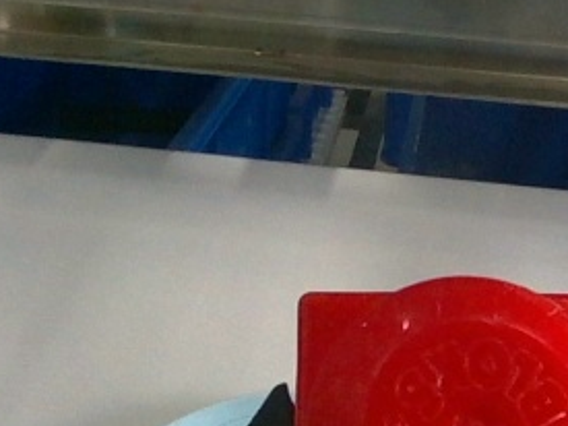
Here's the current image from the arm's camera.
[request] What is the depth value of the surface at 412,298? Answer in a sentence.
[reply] The depth of the surface at 412,298 is 0.080 meters.
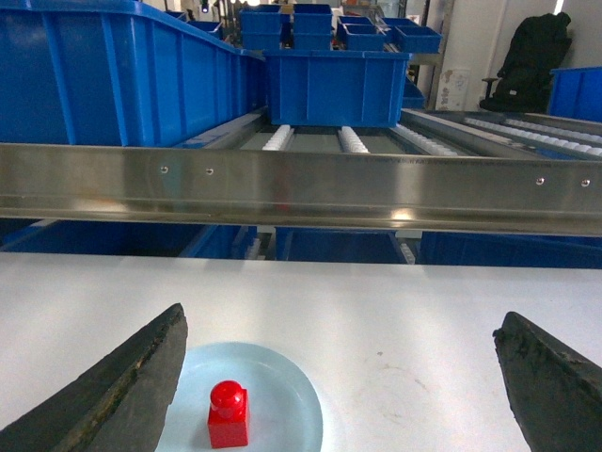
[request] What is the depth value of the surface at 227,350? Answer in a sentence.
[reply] The depth of the surface at 227,350 is 0.398 meters.
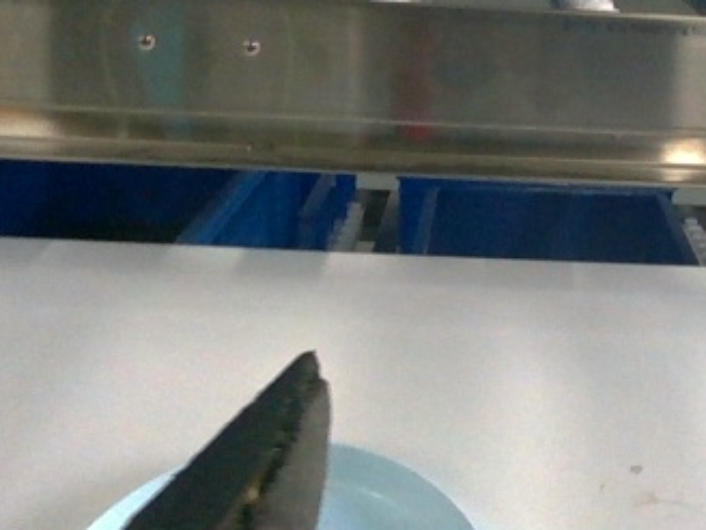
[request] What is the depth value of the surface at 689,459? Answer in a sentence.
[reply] The depth of the surface at 689,459 is 0.418 meters.
